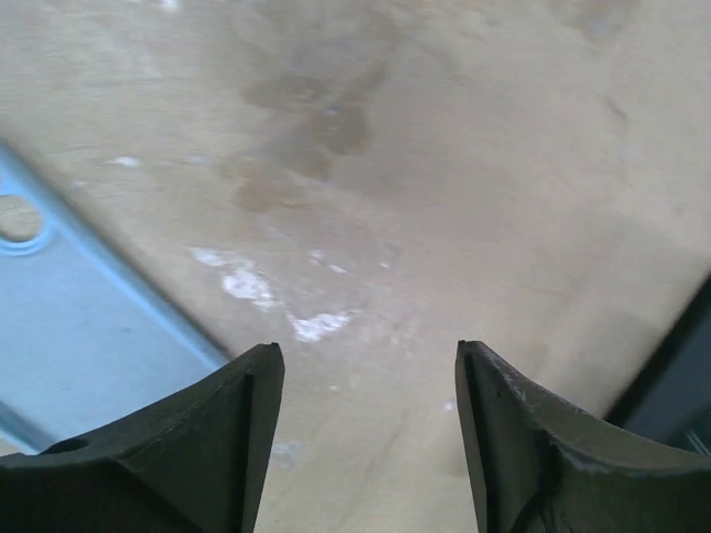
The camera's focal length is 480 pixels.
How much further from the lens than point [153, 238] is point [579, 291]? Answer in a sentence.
Along the optical axis, point [579, 291] lies beyond point [153, 238] by 0.055 m.
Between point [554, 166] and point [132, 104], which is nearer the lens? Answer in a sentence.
Looking at point [132, 104] and point [554, 166], the camera sits closer to point [132, 104].
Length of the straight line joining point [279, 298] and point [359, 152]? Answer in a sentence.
Going straight from point [279, 298] to point [359, 152] covers 0.067 m.
